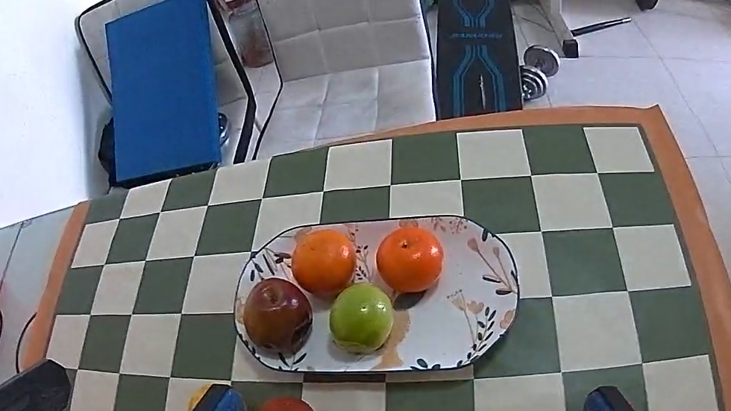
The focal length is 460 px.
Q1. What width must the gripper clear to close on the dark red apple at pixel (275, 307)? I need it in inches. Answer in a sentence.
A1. The physical width of the dark red apple at pixel (275, 307) comes out to 2.5 in.

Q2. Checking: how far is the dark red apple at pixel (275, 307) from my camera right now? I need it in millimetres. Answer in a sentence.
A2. The depth of the dark red apple at pixel (275, 307) is 395 mm.

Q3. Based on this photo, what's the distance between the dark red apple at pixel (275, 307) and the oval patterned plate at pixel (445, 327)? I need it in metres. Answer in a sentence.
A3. The segment joining the dark red apple at pixel (275, 307) and the oval patterned plate at pixel (445, 327) has a length of 0.156 m.

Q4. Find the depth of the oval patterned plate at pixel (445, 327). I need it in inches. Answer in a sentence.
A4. The oval patterned plate at pixel (445, 327) has a depth from the camera of 16.7 in.

